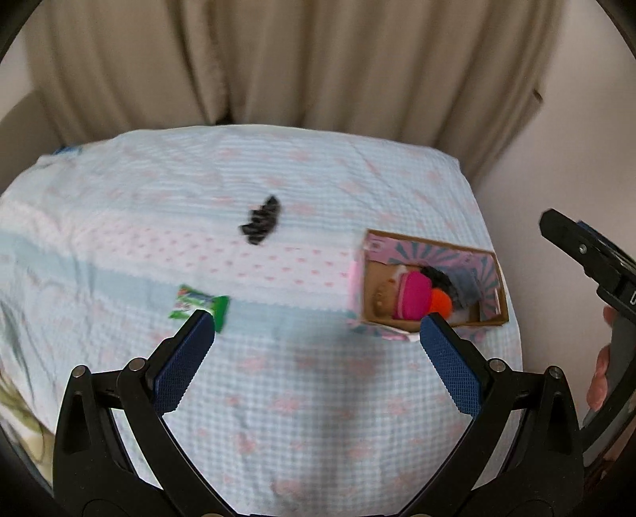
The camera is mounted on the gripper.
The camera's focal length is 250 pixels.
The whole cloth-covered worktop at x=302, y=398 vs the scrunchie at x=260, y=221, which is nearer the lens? The whole cloth-covered worktop, by the look of it.
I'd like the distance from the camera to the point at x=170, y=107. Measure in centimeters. 62 centimetres or so.
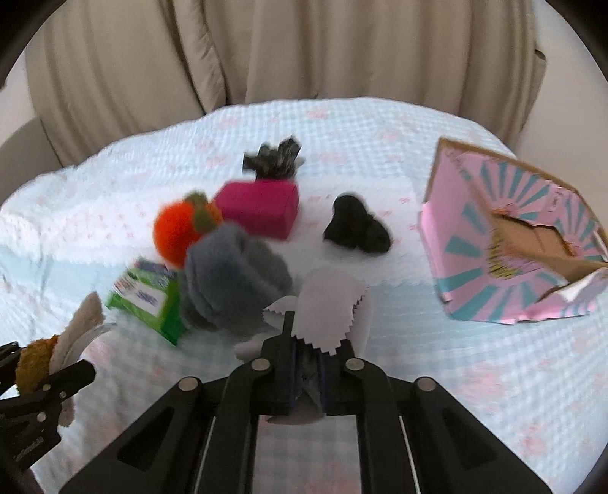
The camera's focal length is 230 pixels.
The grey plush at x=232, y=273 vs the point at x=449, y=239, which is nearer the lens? The grey plush at x=232, y=273, by the look of it.
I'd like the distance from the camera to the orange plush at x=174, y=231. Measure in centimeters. 20 centimetres or so.
